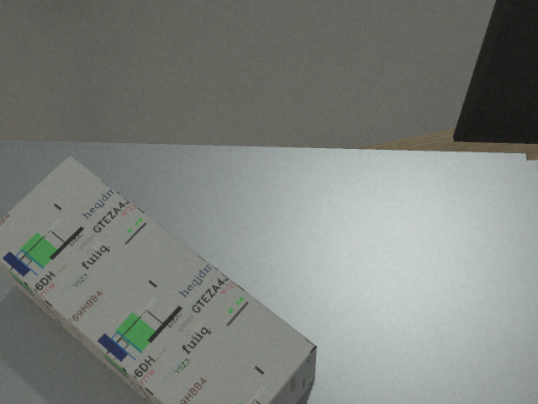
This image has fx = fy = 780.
Along the camera's viewing axis, the spot at <218, 321> is 448 millimeters out.
In the real scene, the spot at <218, 321> and the spot at <334, 143> are separated by 1599 millimeters, point to point.
Looking at the spot at <487, 105> and the spot at <334, 143>, what sits nearer the lens is the spot at <487, 105>.
The depth of the spot at <438, 351> is 510 millimeters.
